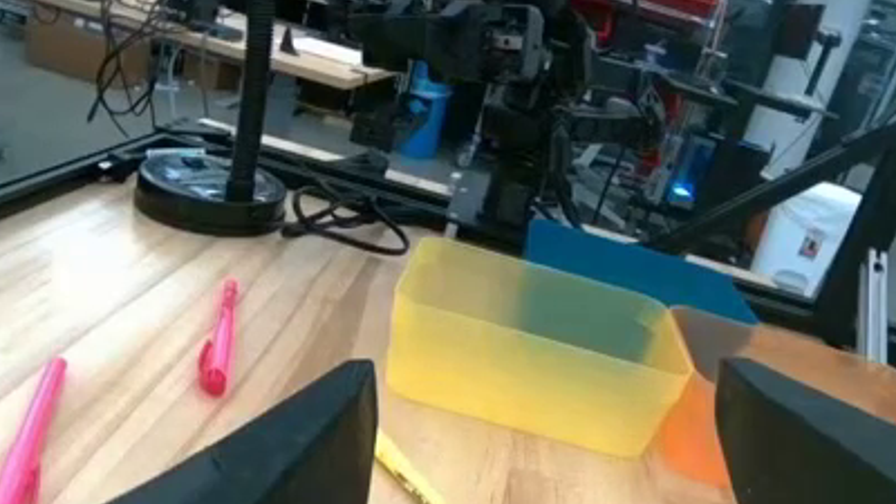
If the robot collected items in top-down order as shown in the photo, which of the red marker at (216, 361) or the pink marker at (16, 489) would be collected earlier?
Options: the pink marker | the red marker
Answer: the red marker
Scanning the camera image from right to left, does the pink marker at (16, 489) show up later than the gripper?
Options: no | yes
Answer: yes
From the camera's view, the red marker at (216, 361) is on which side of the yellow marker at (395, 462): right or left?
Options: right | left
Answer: left
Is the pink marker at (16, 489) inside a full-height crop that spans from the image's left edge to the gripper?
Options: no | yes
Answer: yes
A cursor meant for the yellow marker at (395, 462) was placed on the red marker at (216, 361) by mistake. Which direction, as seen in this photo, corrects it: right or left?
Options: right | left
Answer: right
